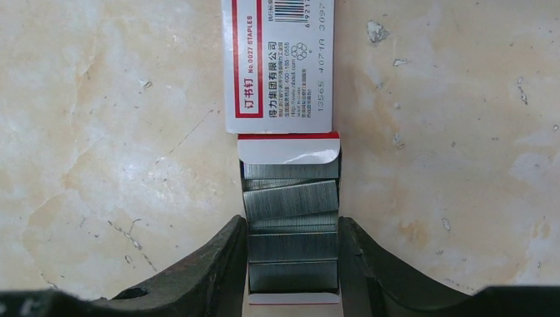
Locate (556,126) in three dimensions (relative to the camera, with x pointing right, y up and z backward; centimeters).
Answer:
(11.4, 1.3, -14.0)

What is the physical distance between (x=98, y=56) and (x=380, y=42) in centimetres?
10.7

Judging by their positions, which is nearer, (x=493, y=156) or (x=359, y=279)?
(x=359, y=279)

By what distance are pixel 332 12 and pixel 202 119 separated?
0.063 m

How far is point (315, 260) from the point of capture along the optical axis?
0.469ft

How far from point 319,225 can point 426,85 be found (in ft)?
0.228

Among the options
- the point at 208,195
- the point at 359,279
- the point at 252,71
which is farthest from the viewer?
the point at 208,195

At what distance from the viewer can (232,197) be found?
150 mm

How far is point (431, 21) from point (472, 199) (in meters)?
0.075

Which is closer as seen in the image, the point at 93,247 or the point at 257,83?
the point at 257,83

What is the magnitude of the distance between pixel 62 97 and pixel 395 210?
0.140 metres

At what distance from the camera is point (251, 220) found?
0.141 m

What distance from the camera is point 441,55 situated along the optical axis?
5.39 inches

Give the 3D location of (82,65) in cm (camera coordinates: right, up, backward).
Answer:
(-7.4, 3.5, -14.3)

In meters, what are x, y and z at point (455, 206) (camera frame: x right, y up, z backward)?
(0.075, -0.021, -0.148)

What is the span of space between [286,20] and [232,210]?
0.253ft

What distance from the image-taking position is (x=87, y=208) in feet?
0.502

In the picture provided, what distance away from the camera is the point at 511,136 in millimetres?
141

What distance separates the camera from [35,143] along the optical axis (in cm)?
14.9

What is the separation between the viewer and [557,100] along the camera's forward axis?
5.44 inches

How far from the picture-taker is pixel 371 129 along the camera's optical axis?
14.3 centimetres

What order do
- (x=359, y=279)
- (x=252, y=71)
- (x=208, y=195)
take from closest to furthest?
(x=359, y=279) → (x=252, y=71) → (x=208, y=195)
